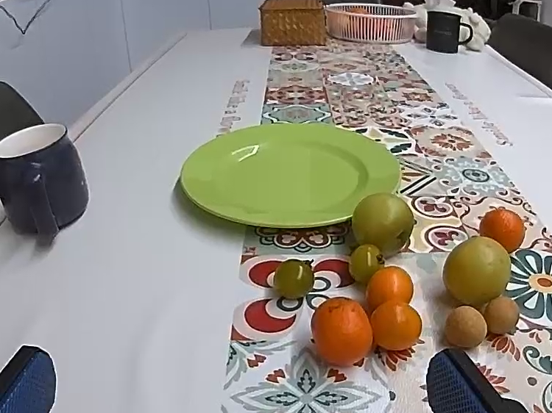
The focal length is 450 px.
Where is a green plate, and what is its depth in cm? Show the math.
Location: (264, 176)
Edge pixels: (180, 175), (399, 175)
Size in pixels = 399 - 180 = 219 px
Actual size ~ 21.3 cm
Distance = focal length * actual size / size in pixels = 450 * 21.3 / 219 = 43.8 cm
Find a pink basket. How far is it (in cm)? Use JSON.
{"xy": [349, 23], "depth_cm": 102.3}
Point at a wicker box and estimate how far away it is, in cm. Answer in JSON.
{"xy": [288, 19], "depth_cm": 98.4}
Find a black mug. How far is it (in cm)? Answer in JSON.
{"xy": [444, 26], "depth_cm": 92.0}
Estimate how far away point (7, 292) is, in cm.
33.9
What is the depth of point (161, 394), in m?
0.25
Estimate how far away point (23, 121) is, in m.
0.61
